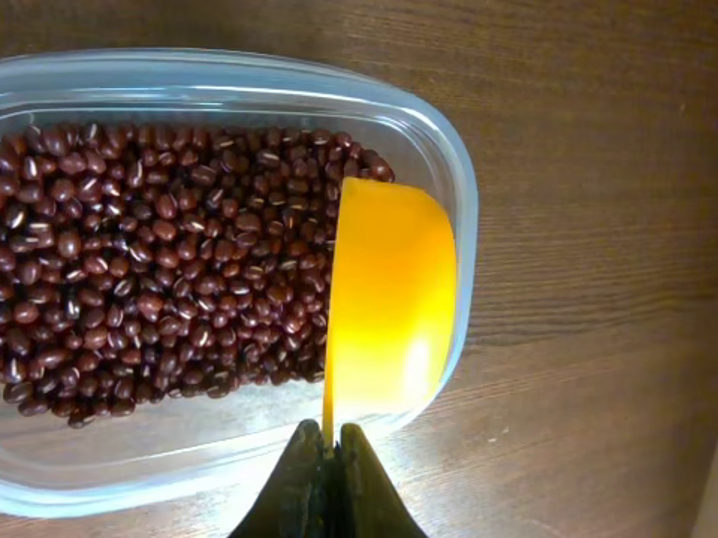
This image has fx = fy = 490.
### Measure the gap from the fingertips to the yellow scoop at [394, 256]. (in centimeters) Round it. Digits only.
4

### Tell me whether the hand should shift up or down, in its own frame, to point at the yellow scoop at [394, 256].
up

